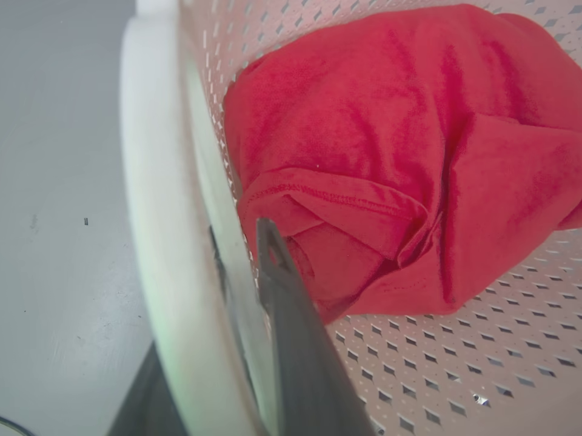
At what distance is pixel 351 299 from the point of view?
0.248 m

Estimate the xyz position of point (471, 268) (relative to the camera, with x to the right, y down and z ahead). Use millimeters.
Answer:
(140, 39, 249)

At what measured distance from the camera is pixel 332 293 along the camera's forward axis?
24.7 cm

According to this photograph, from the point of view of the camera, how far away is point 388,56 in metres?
0.232

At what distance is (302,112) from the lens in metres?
0.224

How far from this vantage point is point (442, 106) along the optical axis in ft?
0.794

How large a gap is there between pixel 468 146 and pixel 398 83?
0.071m

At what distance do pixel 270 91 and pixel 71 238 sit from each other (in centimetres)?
19.6

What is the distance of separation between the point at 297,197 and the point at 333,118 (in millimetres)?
68

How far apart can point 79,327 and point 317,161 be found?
0.230m

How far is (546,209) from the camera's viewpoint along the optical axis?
0.246m

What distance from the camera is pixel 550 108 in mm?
244

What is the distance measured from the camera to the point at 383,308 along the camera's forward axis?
24.1 cm

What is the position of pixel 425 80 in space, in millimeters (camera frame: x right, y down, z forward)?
(102, -105, 235)

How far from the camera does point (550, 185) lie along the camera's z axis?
24.6cm

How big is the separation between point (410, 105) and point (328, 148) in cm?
7.0

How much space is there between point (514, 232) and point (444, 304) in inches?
3.02

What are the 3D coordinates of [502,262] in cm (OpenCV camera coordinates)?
(16.3, 3.4, 24.8)
